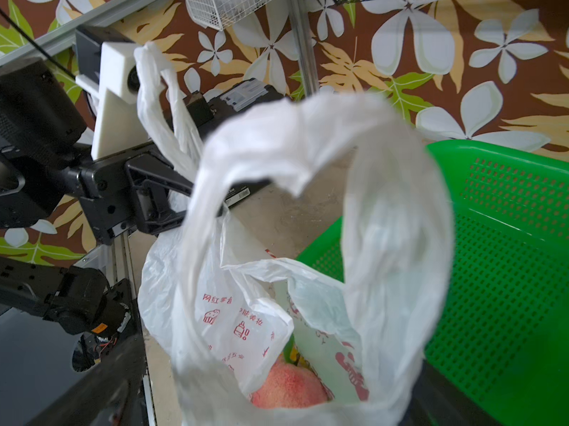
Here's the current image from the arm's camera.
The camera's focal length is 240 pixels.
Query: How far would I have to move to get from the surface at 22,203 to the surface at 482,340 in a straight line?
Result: approximately 0.525 m
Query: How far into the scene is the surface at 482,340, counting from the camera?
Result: approximately 0.313 m
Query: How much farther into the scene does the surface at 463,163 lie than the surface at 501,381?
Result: approximately 0.113 m
